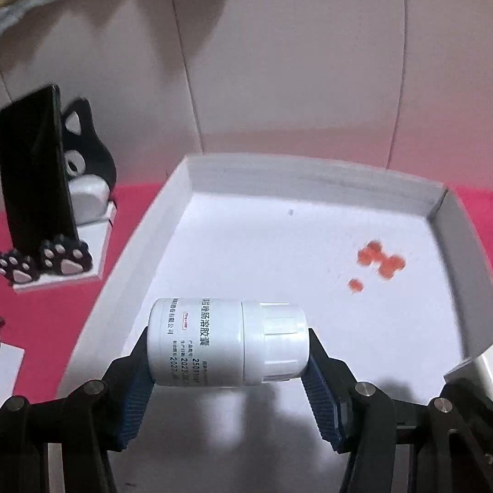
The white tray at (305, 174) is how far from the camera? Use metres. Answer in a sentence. The depth of the white tray at (305, 174) is 0.229 m.
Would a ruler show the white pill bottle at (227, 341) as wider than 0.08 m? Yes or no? no
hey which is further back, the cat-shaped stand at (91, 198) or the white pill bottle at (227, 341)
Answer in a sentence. Of the cat-shaped stand at (91, 198) and the white pill bottle at (227, 341), the one farther from the camera is the cat-shaped stand.
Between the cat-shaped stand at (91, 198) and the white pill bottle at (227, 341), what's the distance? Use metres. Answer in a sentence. The distance of the cat-shaped stand at (91, 198) from the white pill bottle at (227, 341) is about 0.204 m.
